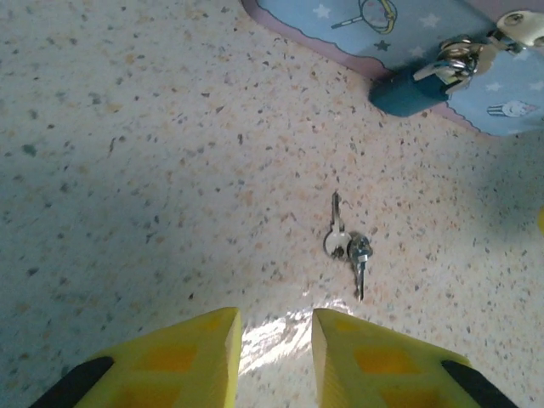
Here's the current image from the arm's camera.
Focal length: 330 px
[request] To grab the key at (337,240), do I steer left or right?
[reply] Right.
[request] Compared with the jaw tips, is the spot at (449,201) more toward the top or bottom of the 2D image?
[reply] Top.
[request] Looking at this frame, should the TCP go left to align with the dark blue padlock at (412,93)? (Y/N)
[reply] N.
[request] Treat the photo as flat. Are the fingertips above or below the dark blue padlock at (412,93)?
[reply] Below.
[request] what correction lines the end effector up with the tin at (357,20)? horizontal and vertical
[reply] 3.1cm right, 7.8cm up.
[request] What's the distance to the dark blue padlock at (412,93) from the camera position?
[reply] Approx. 14.4cm.
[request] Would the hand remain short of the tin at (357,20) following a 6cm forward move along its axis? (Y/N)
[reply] Y.
